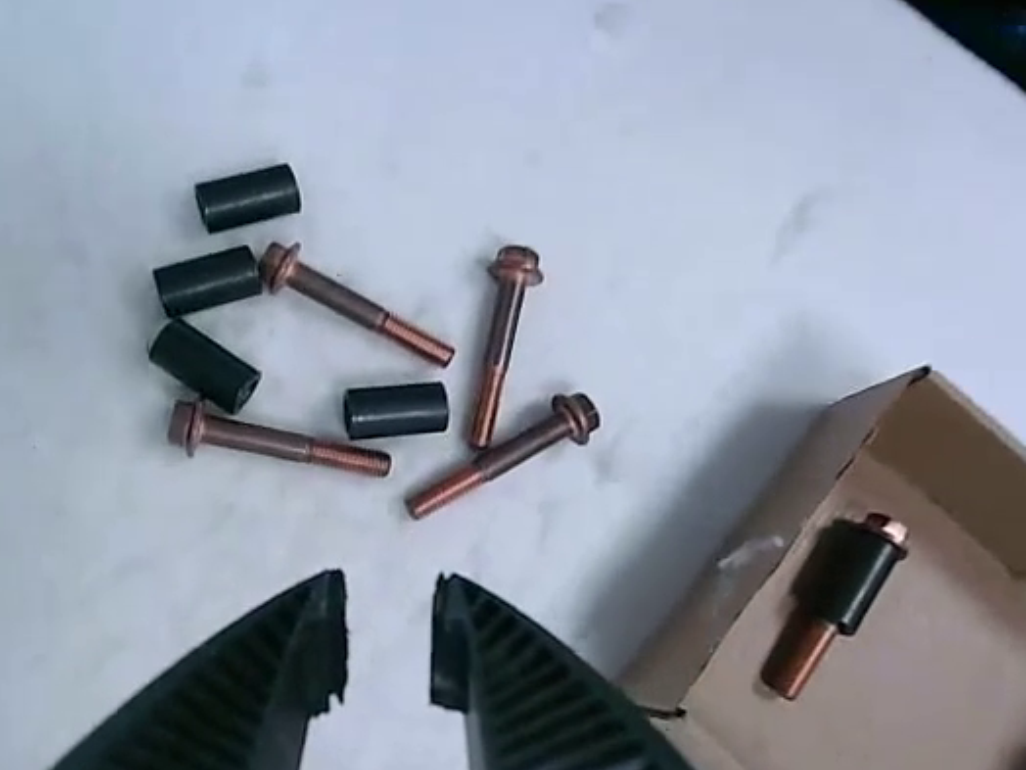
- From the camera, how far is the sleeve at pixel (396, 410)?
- 30.0 centimeters
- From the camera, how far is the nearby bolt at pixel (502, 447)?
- 30.9 centimeters
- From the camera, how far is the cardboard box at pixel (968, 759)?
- 31.6 centimeters
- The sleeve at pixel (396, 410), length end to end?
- 3.6 centimeters
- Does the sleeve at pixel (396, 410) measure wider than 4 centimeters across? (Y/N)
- N
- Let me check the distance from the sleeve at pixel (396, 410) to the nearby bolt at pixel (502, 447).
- 4.0 centimeters
